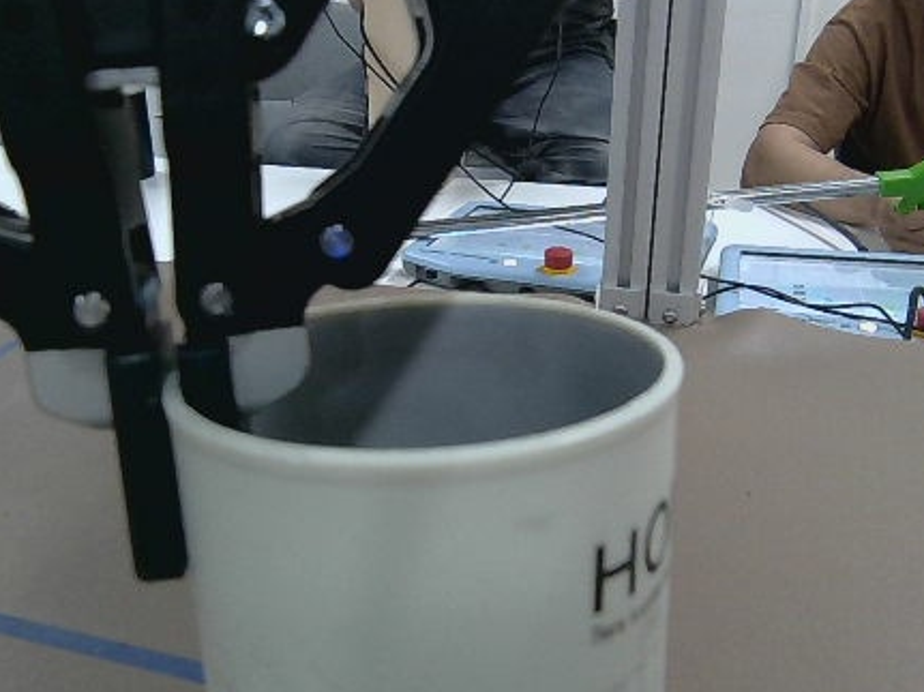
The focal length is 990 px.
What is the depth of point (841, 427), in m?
0.538
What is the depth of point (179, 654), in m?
0.382
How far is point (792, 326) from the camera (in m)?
0.658
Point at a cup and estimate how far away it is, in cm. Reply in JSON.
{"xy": [429, 536], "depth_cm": 13.8}
